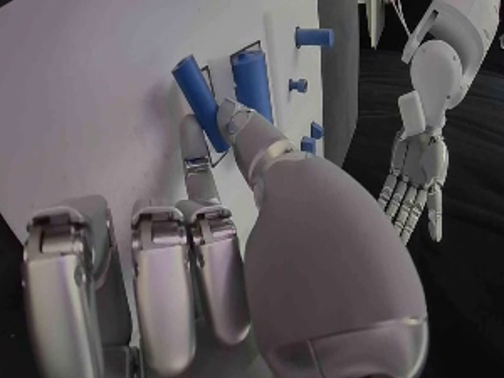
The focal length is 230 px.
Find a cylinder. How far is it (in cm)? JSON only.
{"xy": [251, 74], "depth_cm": 15.4}
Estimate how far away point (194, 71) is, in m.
0.117
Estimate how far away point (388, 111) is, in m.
1.502
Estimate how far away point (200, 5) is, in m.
0.139
